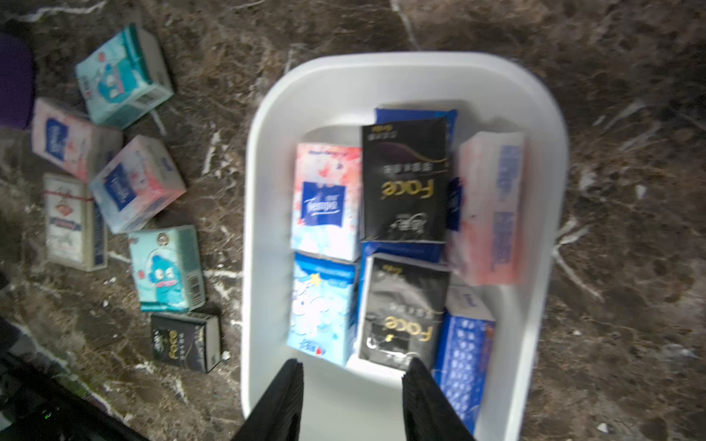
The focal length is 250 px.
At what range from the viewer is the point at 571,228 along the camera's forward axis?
0.169m

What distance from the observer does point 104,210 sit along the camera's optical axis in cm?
22.7

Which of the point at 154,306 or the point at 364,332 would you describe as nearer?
the point at 364,332

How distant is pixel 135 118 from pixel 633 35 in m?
0.386

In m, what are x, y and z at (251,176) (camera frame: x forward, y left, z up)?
(0.146, 0.058, 0.027)

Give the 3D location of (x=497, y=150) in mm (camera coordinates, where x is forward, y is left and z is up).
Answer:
(125, -75, 36)

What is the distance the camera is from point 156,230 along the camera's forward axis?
21.8 cm

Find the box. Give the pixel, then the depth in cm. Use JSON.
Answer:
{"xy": [401, 63], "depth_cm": 12.1}

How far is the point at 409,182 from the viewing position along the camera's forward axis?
0.442 ft

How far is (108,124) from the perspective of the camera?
0.747 feet

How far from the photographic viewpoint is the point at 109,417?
0.985ft

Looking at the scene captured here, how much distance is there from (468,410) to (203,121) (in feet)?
0.950

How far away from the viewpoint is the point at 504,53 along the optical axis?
167mm

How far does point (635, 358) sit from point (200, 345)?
338 mm

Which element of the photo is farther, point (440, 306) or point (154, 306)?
point (154, 306)

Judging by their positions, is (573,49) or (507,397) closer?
(507,397)

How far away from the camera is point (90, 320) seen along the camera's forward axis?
0.950 feet

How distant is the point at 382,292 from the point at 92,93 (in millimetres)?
292
